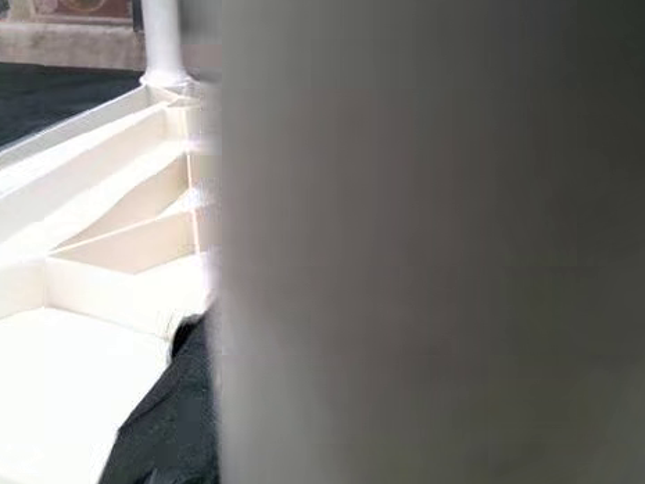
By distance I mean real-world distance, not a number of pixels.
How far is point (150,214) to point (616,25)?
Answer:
The direct distance between point (150,214) and point (616,25) works out to 38.4 cm.
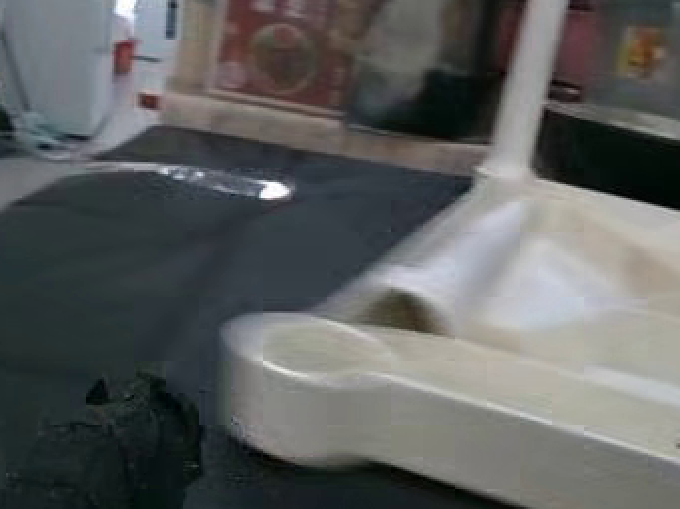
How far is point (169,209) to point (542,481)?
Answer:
The direct distance between point (169,209) and point (542,481) works out to 37.3 cm.
